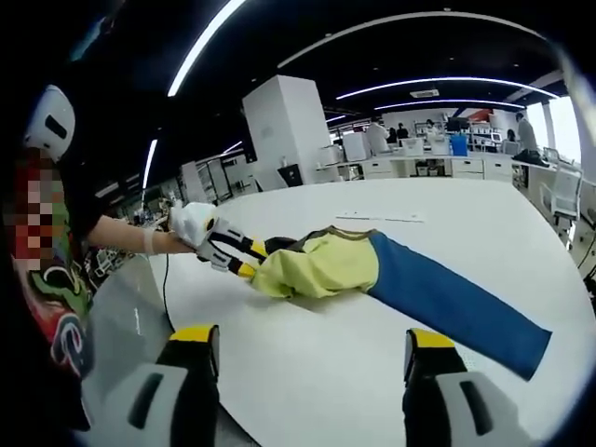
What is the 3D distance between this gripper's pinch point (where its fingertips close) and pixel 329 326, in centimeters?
15.8

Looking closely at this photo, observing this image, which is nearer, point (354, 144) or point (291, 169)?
point (354, 144)

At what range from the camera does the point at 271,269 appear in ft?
1.08

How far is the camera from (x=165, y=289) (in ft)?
1.60

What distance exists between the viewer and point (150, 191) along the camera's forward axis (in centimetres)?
442.1

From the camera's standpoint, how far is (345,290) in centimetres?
33.1

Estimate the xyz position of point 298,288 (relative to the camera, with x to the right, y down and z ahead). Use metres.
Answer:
(-0.017, 0.084, 0.319)

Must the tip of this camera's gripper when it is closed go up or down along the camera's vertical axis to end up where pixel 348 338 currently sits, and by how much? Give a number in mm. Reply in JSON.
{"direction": "down", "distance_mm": 81}

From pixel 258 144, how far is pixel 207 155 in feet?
10.11

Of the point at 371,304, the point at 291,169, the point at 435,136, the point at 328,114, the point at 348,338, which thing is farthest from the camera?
the point at 328,114

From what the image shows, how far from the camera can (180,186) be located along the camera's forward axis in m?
5.00

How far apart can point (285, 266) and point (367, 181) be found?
979 mm

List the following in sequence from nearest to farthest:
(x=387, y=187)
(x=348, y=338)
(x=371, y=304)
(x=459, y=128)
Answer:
1. (x=348, y=338)
2. (x=371, y=304)
3. (x=387, y=187)
4. (x=459, y=128)

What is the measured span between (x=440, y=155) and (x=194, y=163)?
6059mm

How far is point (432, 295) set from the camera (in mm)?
250

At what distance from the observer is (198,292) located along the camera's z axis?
43.2 cm

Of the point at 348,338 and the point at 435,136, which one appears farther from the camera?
the point at 435,136

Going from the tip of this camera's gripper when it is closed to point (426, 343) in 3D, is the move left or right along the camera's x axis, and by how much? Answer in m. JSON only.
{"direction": "right", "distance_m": 0.048}

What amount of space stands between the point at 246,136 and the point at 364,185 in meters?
3.33

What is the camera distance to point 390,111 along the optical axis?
530.4 cm

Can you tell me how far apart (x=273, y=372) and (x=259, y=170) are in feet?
12.34

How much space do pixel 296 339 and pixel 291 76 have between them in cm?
383.0

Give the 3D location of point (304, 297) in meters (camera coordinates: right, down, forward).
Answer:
(-0.008, 0.108, 0.341)

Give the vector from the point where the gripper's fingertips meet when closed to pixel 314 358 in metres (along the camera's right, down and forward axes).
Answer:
(-0.004, 0.102, 0.091)

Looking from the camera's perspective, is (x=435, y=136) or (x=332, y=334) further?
(x=435, y=136)

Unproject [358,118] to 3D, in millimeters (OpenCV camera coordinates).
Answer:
(1620, -3903, 5458)

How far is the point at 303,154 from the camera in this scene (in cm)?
298.3
